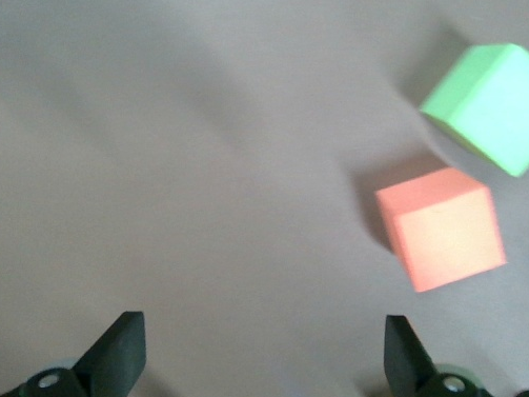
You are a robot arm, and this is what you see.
Tell me the gap between the fingertips and the block at (500, 102). Tell me briefly. -> The distance from the fingertips to the block at (500, 102) is 7.8 inches.
